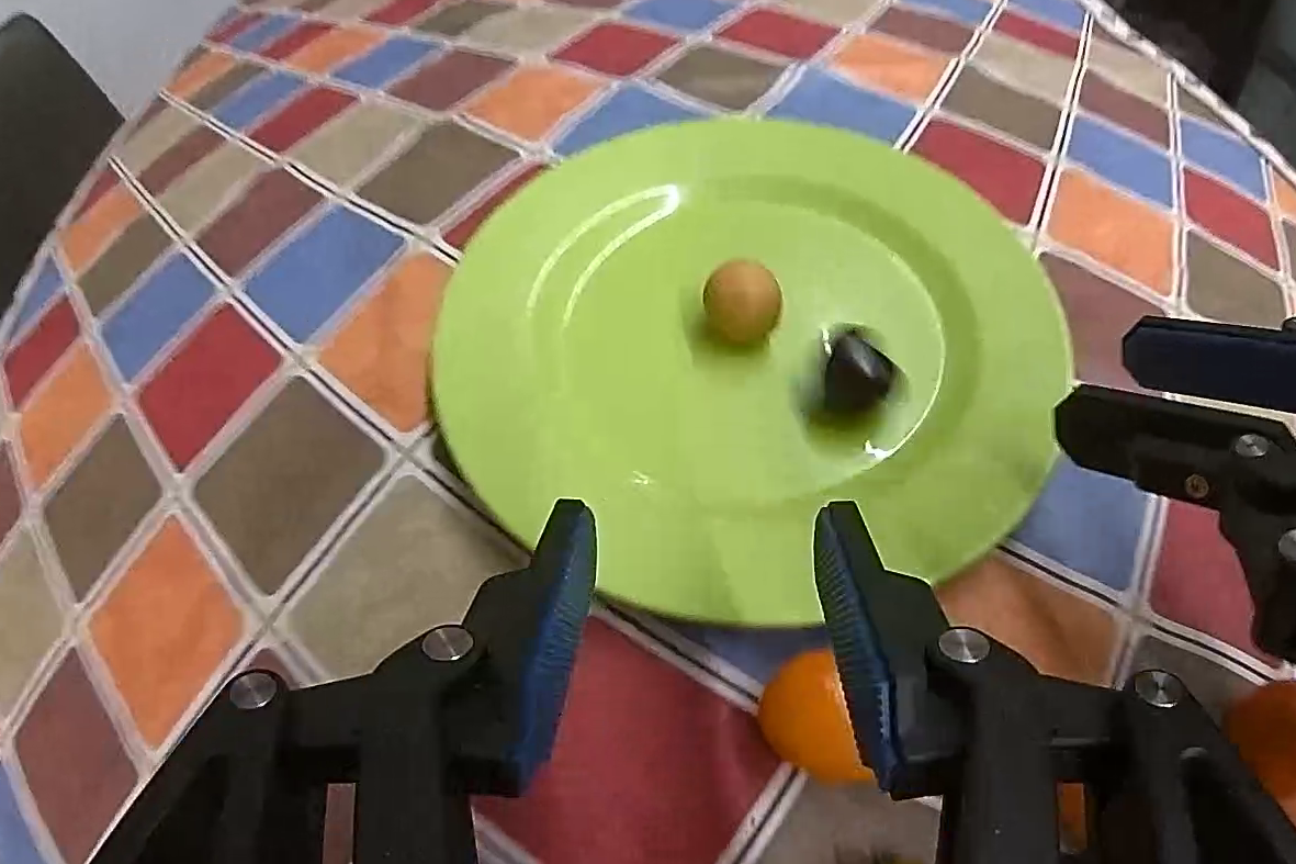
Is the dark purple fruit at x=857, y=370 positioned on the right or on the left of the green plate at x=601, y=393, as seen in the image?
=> Right.
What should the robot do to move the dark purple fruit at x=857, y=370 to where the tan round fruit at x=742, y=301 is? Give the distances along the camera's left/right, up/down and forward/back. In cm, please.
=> 3.4 cm to the left; 2.2 cm up; 1.8 cm forward.
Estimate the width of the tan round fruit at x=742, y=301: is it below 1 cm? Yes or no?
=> No.
